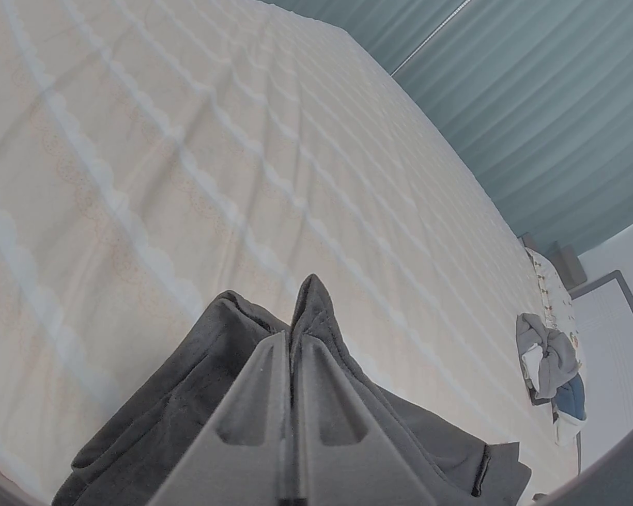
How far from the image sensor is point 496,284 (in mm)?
631

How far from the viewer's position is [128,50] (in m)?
0.197

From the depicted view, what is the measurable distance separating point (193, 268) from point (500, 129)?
166.2cm

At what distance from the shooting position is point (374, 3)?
104.6 cm

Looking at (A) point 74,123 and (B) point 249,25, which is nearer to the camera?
(A) point 74,123

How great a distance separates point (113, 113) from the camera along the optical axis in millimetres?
169

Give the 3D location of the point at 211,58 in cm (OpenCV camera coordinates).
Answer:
(-13.8, -25.5, 27.9)

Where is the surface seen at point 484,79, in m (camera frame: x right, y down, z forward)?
(0.918, -0.863, 1.102)

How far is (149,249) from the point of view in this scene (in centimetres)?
16.3

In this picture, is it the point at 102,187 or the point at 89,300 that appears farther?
the point at 102,187

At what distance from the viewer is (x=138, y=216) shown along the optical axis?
0.163 metres

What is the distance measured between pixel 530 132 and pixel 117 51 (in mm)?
1757

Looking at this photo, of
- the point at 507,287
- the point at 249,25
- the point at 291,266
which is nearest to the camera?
the point at 291,266

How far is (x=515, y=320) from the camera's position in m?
0.638

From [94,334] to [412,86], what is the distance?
1638 millimetres

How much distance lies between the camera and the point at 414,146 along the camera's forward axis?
26.34 inches

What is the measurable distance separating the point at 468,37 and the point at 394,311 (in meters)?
1.505

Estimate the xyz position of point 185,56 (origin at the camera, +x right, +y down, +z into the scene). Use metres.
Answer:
(-0.161, -0.240, 0.251)

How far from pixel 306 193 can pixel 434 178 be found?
503mm

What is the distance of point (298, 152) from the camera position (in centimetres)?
31.2

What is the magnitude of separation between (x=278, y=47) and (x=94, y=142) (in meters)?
0.435

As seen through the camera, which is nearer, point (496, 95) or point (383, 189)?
point (383, 189)

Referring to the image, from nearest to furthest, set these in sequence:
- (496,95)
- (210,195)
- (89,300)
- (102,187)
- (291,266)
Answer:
(89,300) → (102,187) → (210,195) → (291,266) → (496,95)
